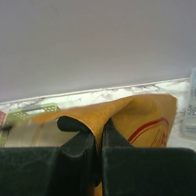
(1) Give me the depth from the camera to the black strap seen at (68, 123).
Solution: 0.109 meters.
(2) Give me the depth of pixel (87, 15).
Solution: 0.326 meters.
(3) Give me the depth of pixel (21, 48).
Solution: 0.428 meters.
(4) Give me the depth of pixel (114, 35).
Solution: 0.369 meters.
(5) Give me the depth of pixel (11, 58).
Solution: 0.470 meters.
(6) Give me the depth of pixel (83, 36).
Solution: 0.375 meters.
